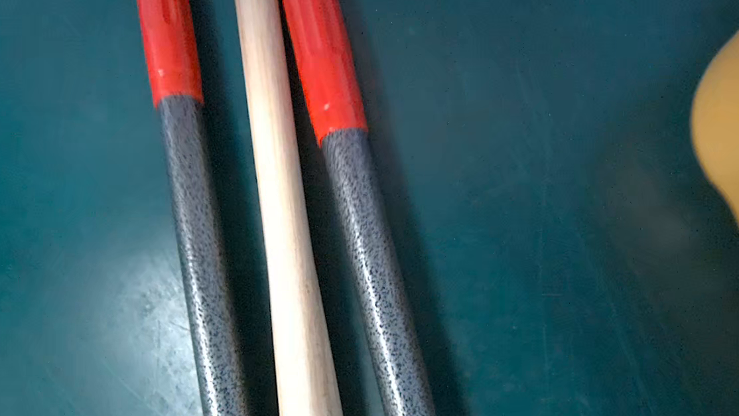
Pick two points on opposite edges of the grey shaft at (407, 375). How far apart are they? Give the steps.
Physical span: about 2.1 cm
Endpoints: (378, 383), (426, 371)
Span in pixels = sqrt((426 - 378)^2 + (383 - 371)^2) = 49 px
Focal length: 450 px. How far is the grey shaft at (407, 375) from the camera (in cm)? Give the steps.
Distance = focal length * physical span / span in pixels = 450 * 2.1 / 49 = 19.3 cm
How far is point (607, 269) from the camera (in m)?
0.197
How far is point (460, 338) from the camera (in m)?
0.207
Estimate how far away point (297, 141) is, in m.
0.230
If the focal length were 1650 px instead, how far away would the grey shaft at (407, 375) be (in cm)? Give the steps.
Distance = focal length * physical span / span in pixels = 1650 * 2.1 / 49 = 70.7 cm
